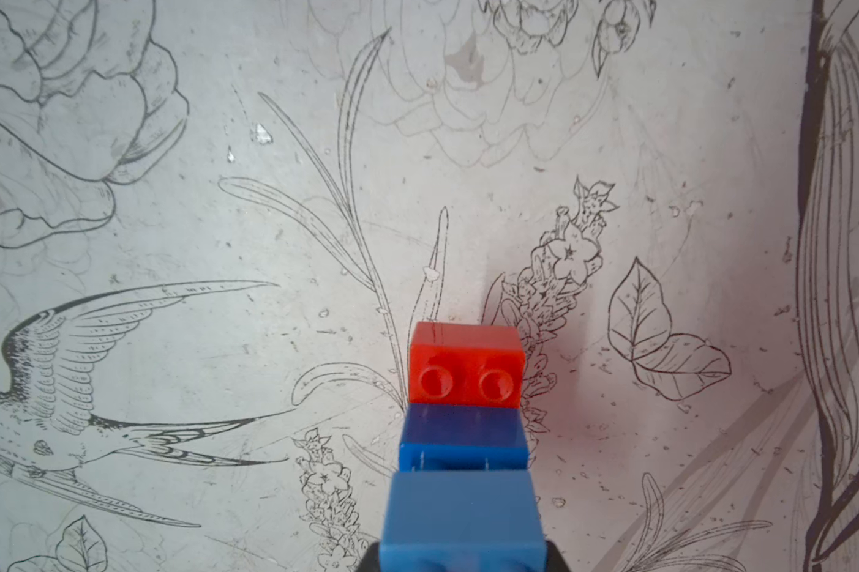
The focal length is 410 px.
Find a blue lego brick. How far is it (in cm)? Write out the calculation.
Location: (452, 437)
Endpoints: (401, 437), (524, 435)
Size in the image = √((524 − 401)² + (437 − 435)²) = 123 px
True size ≈ 3.2 cm
Depth = focal length × true size ÷ size in the image = 410 × 3.2 ÷ 123 = 10.7 cm
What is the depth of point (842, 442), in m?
0.19
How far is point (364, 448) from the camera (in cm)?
19.0
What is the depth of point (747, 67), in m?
0.14
